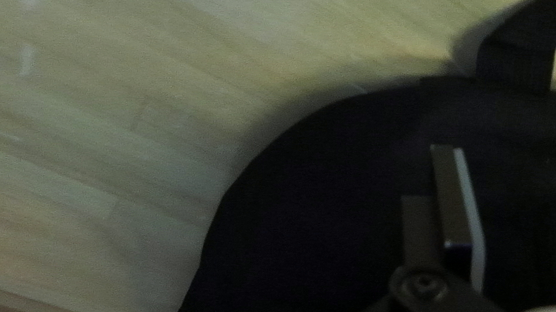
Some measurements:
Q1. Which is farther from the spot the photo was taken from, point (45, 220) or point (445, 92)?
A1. Point (45, 220)

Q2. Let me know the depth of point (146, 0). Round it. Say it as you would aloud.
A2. Twenty-three centimetres

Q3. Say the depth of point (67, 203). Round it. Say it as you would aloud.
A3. Thirty-five centimetres

